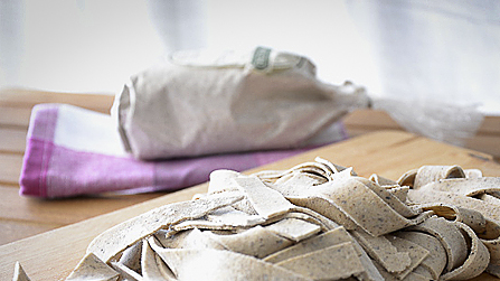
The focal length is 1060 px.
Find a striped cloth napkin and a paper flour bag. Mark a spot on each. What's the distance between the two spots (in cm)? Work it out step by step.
Striped cloth napkin: at (110, 165), depth ~ 75.7 cm
Paper flour bag: at (228, 105), depth ~ 77.4 cm
Offset across the image ~ 9.5 cm
Depth offset = 77.4 - 75.7 = 1.7 cm
Straight-line distance = sqrt(offset across the image**2 + depth offset**2) = sqrt(9.5**2 + 1.7**2) = 9.7 cm
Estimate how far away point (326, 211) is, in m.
0.579
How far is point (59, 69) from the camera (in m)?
0.988
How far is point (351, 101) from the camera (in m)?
0.800
